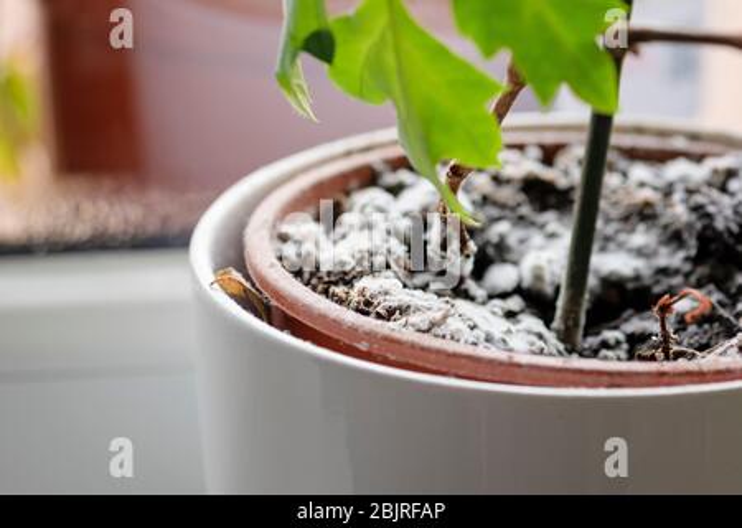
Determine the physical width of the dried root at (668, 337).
0.6 in
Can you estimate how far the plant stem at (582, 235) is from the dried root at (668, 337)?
1.3 in
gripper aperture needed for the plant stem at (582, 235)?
0.2 in
